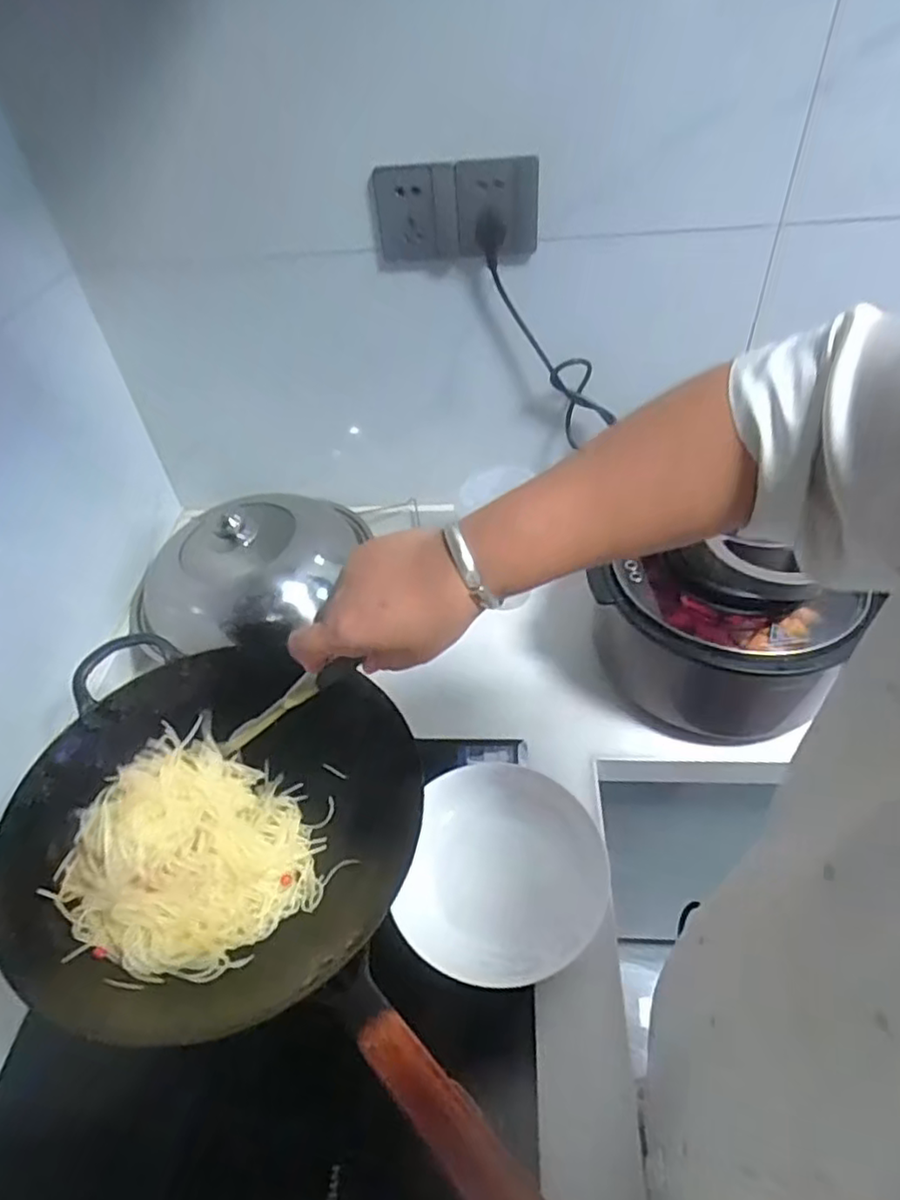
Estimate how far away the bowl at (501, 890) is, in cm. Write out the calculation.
Edge pixels: (500, 762), (500, 989)
Real size ≈ 21.3 cm
Apparent size = 989 - 762 = 227 px
Focal length ≈ 640 px
Distance from the camera = focal length * real size / apparent size = 640 * 21.3 / 227 = 60.1 cm
